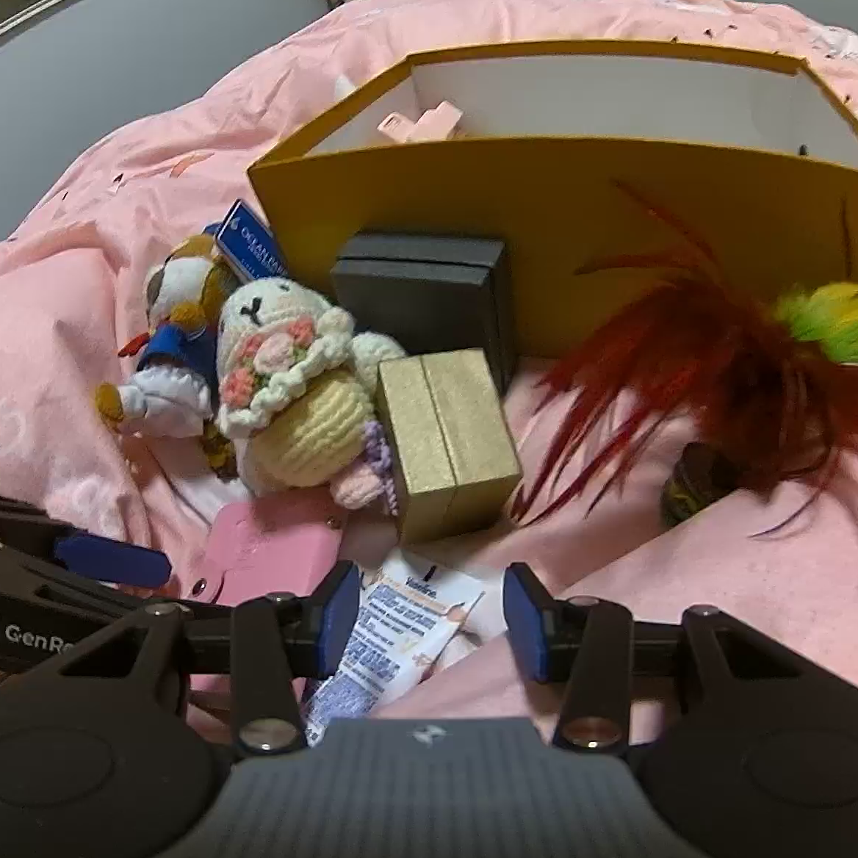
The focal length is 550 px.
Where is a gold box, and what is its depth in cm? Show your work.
Location: (449, 441)
Opposite edges: (434, 354), (466, 534)
Apparent span = sqrt((466 - 434)^2 + (534 - 354)^2) = 183 px
Real span ≈ 7.4 cm
Depth = focal length * real span / apparent span = 550 * 7.4 / 183 = 22.2 cm
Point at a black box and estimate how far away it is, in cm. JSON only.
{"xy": [427, 294], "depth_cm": 22.1}
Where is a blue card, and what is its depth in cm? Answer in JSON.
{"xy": [250, 242], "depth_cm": 27.2}
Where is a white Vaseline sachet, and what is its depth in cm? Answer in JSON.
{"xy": [397, 624], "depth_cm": 21.7}
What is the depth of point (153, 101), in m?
1.205
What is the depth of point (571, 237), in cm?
21.2
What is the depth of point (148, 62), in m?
1.130
